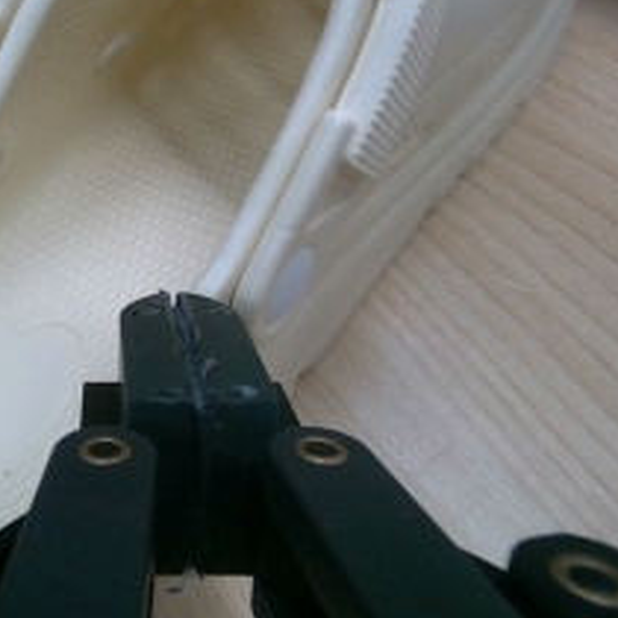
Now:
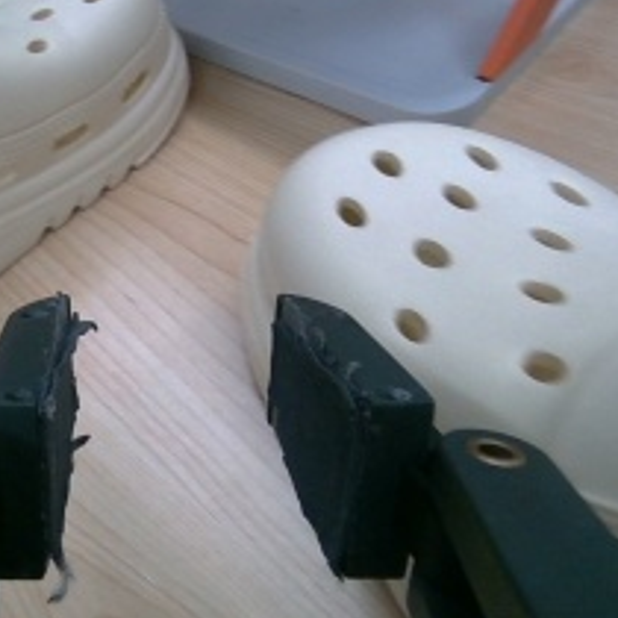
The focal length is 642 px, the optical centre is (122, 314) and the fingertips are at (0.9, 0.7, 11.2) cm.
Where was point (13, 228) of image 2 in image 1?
[406, 214]
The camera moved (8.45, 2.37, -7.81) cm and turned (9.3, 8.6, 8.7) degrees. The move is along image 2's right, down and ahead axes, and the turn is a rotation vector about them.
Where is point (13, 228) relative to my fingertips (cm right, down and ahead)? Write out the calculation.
Same point in image 1: (406, 214)
Lens distortion: small
Without the rotation = (406, 214) rotated by (-9.3, -8.6, -8.7) degrees = (285, 289)
Parallax in x = 285 - 13 = 272 px
Pixels from centre = 285 - 122 = 163 px
Depth = (focal length * move right - pixels from centre * move ahead) / parallax = (642 * 8.45 - 163 * (-7.81)) / 272 = (5424.9 - (-1273.03)) / 272 = 6697.93 / 272 = 24.6 cm
Right of the camera = (x - centre x) * depth / focal length = (13 - 122) * 24.6 / 642 = -4.2 cm
Down from the camera = (y - centre y) * depth / focal length = (228 - 314) * 24.6 / 642 = -3.3 cm
From the fingertips = (right, down, depth) - fingertips = (-4.2, -3.3, 24.6) - (0.9, 0.7, 11.2) = (-5.1, -4.0, 13.4) cm
Between the fingers? no
